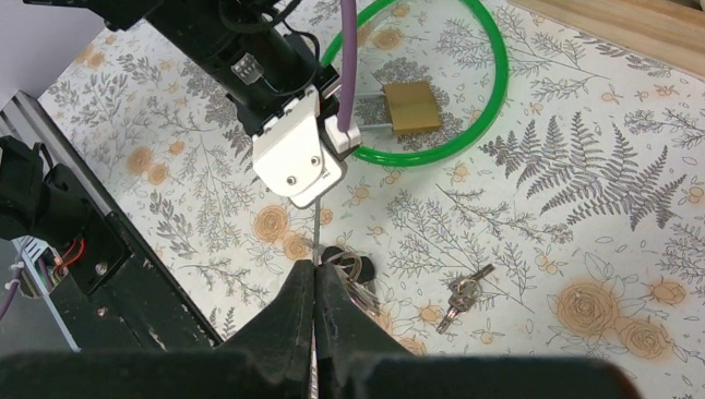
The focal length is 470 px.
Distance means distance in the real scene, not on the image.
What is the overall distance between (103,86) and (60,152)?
0.109 metres

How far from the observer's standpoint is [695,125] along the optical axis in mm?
398

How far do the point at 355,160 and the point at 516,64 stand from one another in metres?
0.179

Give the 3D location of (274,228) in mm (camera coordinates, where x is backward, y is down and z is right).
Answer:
(-476, 30, -80)

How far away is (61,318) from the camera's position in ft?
1.666

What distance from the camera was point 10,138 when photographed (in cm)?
44.6

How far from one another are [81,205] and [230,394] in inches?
23.42

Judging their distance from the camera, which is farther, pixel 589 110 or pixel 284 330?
pixel 589 110

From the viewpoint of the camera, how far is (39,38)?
2.265 feet

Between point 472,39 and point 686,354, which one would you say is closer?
point 686,354

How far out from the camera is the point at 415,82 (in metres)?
0.474

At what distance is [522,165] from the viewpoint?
42.7 centimetres

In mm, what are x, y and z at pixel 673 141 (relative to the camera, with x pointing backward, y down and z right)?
(-398, -47, 258)

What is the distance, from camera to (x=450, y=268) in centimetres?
41.0

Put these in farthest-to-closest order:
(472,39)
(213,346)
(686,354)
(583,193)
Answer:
(472,39), (213,346), (583,193), (686,354)

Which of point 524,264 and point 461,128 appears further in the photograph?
point 461,128

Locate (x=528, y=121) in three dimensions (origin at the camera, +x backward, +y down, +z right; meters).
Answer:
(-0.441, -0.070, 0.159)

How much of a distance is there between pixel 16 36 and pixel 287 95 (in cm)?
59.0

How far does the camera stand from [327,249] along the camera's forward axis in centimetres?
44.5

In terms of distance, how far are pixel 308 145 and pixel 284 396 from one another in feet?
0.854

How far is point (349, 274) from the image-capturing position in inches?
16.65

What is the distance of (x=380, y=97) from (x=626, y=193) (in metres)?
0.241

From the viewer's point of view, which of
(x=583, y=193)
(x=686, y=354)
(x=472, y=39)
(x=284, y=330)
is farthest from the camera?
(x=472, y=39)
